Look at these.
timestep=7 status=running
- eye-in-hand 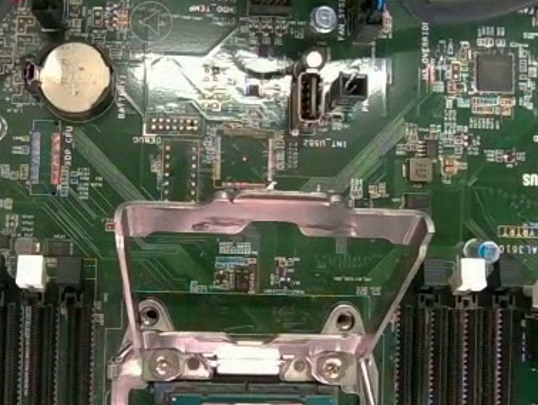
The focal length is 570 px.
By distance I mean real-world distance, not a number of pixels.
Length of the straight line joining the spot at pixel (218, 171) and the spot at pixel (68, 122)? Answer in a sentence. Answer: The spot at pixel (218, 171) and the spot at pixel (68, 122) are 0.045 m apart.
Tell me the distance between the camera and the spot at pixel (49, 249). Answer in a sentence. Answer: The estimated depth of the spot at pixel (49, 249) from the camera is 0.155 m.
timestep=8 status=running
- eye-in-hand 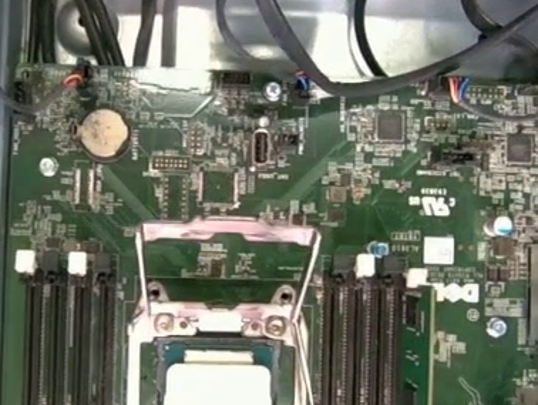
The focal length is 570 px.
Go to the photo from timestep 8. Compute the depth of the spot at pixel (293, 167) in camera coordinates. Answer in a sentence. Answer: From the lens, the spot at pixel (293, 167) is about 0.247 m away.
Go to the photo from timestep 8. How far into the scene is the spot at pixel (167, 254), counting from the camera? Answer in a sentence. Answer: The distance from the camera to the spot at pixel (167, 254) comes out to 0.235 m.
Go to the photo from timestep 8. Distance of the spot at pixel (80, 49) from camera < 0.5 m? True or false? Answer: True.
